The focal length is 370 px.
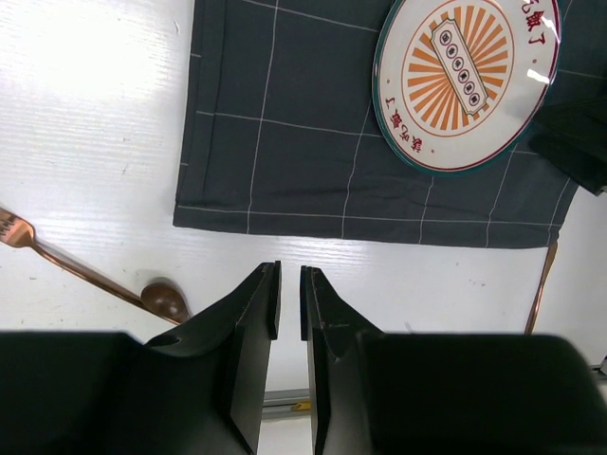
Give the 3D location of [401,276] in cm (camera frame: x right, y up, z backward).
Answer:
(11.9, -5.5, -45.4)

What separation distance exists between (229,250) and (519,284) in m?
0.41

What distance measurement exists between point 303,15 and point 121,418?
12.91 inches

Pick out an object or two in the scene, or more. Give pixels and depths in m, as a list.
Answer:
- mat (285, 142): 0.340 m

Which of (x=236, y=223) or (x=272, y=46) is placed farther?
(x=236, y=223)

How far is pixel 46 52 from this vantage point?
266 millimetres

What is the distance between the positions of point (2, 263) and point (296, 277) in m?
0.27

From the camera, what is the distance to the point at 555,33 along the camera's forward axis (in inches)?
13.78

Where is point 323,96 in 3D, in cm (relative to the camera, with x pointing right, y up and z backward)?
(1.8, 12.0, -33.2)

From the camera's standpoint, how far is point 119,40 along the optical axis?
27.5cm

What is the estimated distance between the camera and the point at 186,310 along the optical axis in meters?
0.39

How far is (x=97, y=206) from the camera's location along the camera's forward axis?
32.1cm

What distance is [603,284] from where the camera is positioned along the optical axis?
0.58m

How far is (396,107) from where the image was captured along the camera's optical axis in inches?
13.75

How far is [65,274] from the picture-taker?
0.34m

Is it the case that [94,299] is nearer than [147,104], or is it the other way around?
[147,104]

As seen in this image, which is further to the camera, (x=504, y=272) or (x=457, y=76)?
(x=504, y=272)

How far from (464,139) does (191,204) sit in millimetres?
282
